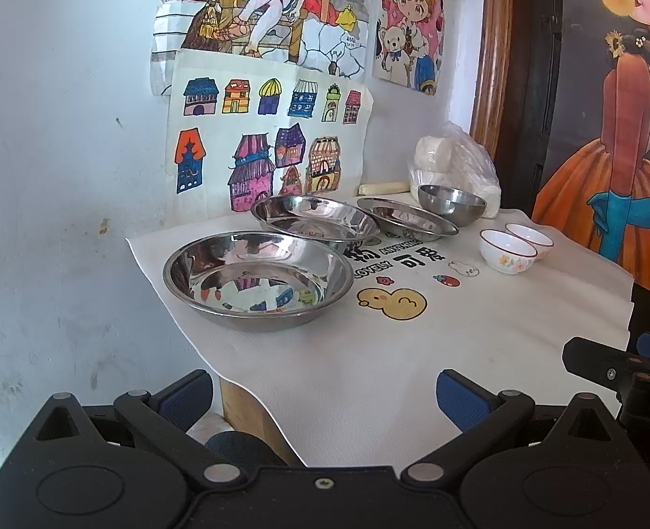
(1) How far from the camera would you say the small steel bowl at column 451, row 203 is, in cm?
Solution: around 53.9 cm
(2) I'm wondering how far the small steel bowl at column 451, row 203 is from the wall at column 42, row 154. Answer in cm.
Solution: around 57.5 cm
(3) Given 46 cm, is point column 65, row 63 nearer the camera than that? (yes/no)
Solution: yes
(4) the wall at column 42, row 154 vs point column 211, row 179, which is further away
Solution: point column 211, row 179
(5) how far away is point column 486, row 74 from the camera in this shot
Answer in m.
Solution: around 0.704 m
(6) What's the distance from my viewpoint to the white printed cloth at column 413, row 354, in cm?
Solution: around 25.9 cm
